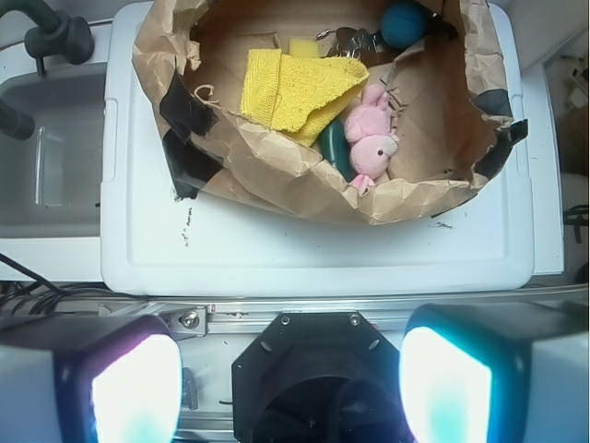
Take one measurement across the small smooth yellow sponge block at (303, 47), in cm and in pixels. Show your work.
Physical size ≈ 2.6 cm
Opposite edges: (289, 47), (319, 47)
Size in pixels = 319 − 289 = 30 px
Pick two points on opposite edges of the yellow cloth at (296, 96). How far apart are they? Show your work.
Physical size ≈ 8.6 cm
Opposite edges: (244, 88), (346, 105)
Size in pixels = √((346 − 244)² + (105 − 88)²) = 103 px
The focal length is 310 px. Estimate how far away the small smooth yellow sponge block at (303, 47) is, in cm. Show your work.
Distance from the camera = focal length × physical size / size in pixels = 310 × 2.6 / 30 = 26.9 cm
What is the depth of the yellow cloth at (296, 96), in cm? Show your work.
Distance from the camera = focal length × physical size / size in pixels = 310 × 8.6 / 103 = 25.9 cm
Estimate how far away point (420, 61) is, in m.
0.281
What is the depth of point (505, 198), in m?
0.278
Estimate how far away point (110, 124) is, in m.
0.282
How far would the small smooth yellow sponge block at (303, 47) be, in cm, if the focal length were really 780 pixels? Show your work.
Distance from the camera = focal length × physical size / size in pixels = 780 × 2.6 / 30 = 67.6 cm
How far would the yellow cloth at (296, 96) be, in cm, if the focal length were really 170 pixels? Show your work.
Distance from the camera = focal length × physical size / size in pixels = 170 × 8.6 / 103 = 14.2 cm
